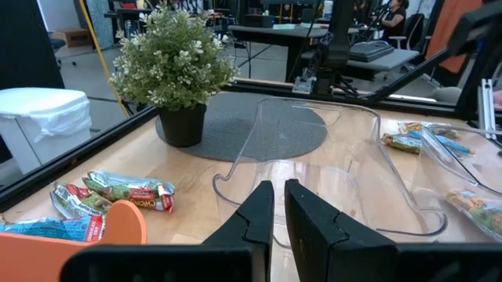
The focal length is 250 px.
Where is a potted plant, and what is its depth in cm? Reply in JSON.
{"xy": [173, 73], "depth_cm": 36.3}
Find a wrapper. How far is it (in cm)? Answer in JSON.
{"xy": [149, 192], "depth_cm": 31.3}
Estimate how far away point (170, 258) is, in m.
0.035
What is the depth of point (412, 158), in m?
0.469
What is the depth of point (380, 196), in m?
0.369
